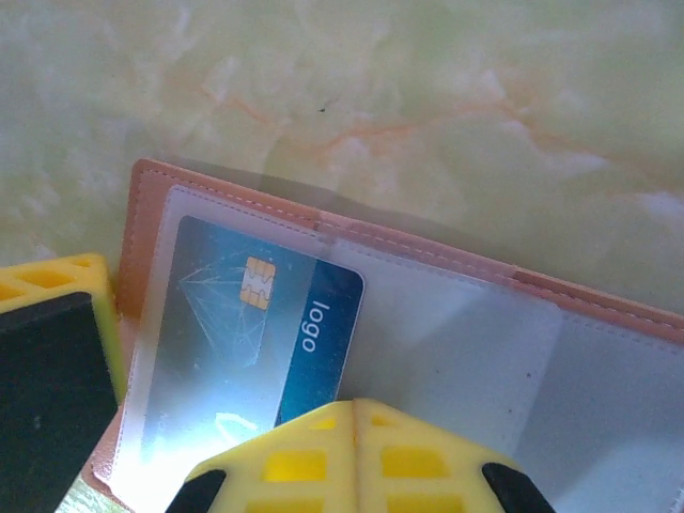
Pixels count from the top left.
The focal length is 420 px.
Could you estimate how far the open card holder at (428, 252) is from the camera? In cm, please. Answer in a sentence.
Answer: The depth of the open card holder at (428, 252) is 9.2 cm.
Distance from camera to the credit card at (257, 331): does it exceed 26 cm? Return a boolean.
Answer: False
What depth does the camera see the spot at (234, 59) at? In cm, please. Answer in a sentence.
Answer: The camera is separated from the spot at (234, 59) by 10.6 cm.
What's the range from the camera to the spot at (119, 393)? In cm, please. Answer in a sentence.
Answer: The distance from the camera to the spot at (119, 393) comes out to 10.3 cm.
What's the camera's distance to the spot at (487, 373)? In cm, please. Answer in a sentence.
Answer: The spot at (487, 373) lies at roughly 9.0 cm from the camera.
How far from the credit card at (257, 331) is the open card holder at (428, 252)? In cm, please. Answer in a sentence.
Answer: The estimated distance from the credit card at (257, 331) to the open card holder at (428, 252) is 4.8 cm.
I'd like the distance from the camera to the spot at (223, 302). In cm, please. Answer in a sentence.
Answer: The distance from the camera to the spot at (223, 302) comes out to 10.9 cm.
